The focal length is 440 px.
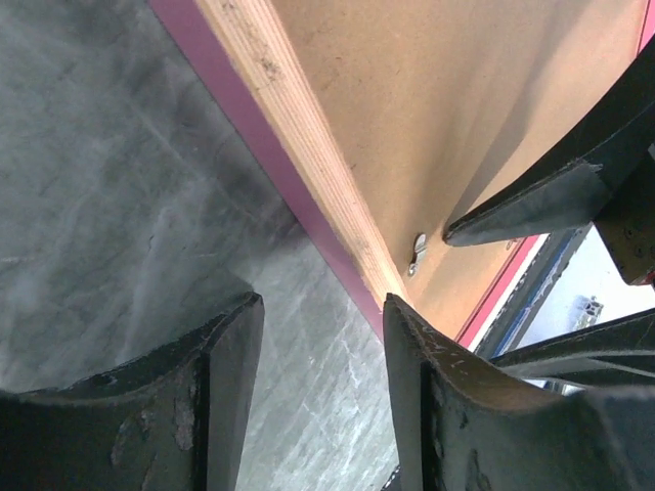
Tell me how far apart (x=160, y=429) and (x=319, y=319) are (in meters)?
0.123

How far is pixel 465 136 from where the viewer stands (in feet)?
0.641

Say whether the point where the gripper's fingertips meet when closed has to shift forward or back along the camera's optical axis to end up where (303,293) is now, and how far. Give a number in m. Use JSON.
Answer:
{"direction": "forward", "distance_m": 0.022}

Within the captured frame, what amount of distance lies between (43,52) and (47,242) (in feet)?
0.128

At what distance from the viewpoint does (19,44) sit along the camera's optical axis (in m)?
0.081

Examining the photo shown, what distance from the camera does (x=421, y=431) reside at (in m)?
0.079

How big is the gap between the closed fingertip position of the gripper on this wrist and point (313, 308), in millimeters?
32

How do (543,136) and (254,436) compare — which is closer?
(254,436)

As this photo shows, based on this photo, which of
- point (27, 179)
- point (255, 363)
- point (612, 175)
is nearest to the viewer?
point (27, 179)

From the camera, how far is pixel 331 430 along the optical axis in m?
0.236

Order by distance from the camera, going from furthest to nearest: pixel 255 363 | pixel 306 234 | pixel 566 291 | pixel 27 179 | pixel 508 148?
pixel 566 291
pixel 508 148
pixel 306 234
pixel 255 363
pixel 27 179

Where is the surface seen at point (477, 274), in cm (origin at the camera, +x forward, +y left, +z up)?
(27.8, -9.5, -1.8)

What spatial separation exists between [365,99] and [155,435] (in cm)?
11.1

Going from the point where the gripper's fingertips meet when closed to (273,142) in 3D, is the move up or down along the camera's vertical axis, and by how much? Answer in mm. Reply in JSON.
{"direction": "up", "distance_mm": 44}

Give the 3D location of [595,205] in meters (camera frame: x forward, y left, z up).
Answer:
(0.201, -0.125, 0.019)

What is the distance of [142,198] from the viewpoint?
0.109m

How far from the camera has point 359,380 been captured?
0.237 metres

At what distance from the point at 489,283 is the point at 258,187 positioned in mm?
220

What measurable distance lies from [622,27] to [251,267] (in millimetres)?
336

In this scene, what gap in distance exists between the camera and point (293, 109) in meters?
0.107

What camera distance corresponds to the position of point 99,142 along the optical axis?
0.097m

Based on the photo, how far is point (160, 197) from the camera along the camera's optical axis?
11.3 centimetres

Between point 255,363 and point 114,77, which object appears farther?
point 255,363

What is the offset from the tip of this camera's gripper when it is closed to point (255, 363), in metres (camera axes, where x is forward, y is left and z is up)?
(-0.013, 0.020, -0.018)

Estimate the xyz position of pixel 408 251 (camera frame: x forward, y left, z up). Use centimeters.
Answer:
(19.7, -3.6, -0.3)

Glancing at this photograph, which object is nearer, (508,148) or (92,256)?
(92,256)

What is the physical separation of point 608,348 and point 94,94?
0.559ft
